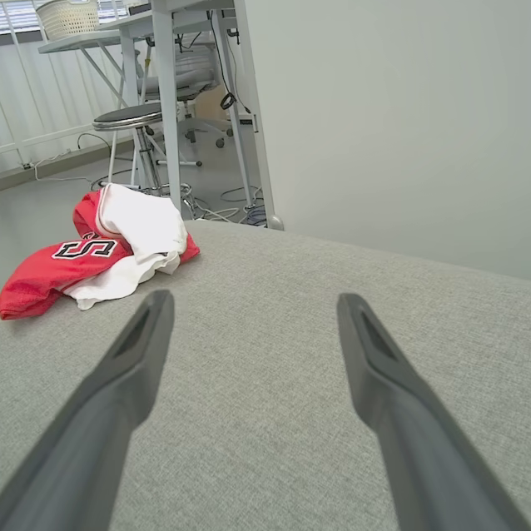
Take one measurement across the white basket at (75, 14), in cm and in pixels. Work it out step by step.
Actual size ≈ 25.5 cm
Edge pixels: (42, 25), (97, 7)
Size in pixels = √((97 − 42)² + (25 − 7)²) = 58 px
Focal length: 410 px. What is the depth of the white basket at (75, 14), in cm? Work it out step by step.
Depth = focal length × actual size / size in pixels = 410 × 25.5 / 58 = 180.3 cm
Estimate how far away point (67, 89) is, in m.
3.019
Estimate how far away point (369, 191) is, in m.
0.680
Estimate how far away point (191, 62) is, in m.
2.389
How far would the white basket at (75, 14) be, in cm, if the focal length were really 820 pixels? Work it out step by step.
Depth = focal length × actual size / size in pixels = 820 × 25.5 / 58 = 360.5 cm
